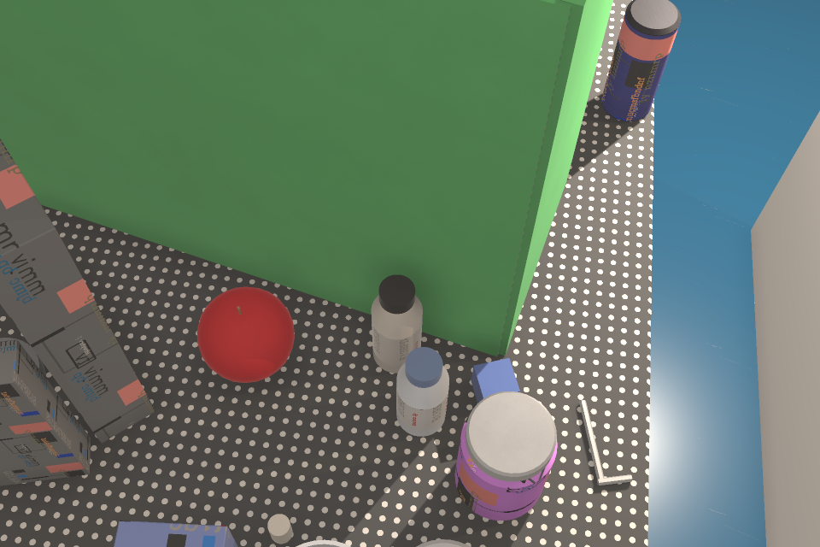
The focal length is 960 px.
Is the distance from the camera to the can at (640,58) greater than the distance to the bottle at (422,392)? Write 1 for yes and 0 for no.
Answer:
1
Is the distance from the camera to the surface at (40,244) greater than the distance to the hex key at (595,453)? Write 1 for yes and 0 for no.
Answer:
0
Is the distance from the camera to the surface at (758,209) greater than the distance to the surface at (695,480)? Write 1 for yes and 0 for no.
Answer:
1
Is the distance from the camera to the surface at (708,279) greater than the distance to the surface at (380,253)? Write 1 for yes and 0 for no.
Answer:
1
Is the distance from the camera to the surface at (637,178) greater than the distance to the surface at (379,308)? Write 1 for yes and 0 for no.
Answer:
1
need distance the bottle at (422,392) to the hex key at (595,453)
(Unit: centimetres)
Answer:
17.1
